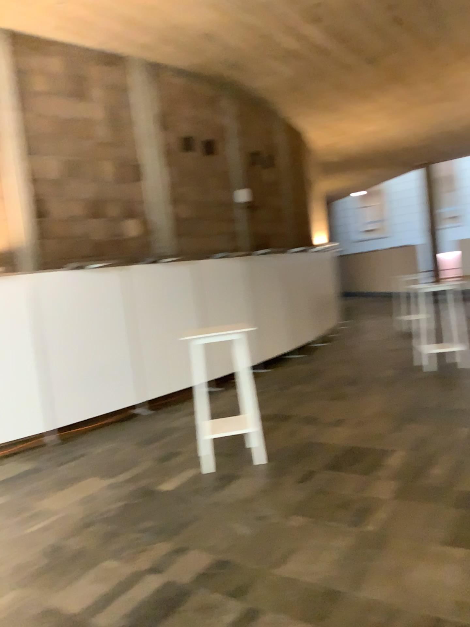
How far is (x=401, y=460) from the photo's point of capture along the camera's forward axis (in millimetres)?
4055

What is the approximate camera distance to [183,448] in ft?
16.3

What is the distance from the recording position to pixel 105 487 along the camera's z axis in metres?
4.23

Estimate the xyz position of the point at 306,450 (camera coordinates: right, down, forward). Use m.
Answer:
(0.62, 1.25, 4.48)

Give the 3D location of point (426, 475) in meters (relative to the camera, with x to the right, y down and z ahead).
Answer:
(1.39, 1.22, 3.76)

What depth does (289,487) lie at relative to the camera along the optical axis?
381cm

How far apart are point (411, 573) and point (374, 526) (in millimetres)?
497

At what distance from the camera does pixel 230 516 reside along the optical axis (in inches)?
136

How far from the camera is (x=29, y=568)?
313 centimetres

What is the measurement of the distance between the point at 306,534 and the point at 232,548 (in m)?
0.45

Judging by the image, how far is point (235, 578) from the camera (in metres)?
2.77

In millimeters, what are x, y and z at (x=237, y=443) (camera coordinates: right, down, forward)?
(34, 1298, 4914)

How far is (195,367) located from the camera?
423cm

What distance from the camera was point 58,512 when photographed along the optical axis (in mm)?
3875
